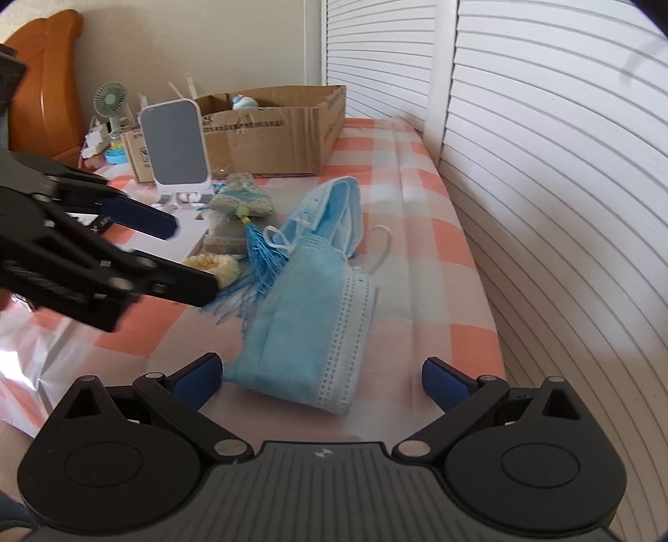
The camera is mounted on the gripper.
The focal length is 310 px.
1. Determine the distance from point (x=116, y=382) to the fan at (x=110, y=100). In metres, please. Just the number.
0.843
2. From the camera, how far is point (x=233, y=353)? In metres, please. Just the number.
0.162
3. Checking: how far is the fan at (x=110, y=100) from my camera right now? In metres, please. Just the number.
0.585
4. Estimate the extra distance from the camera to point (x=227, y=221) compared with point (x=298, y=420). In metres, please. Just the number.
0.087
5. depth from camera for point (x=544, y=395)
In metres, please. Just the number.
0.066
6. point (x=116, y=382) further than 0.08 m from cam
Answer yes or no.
yes
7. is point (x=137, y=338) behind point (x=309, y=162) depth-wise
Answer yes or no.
no
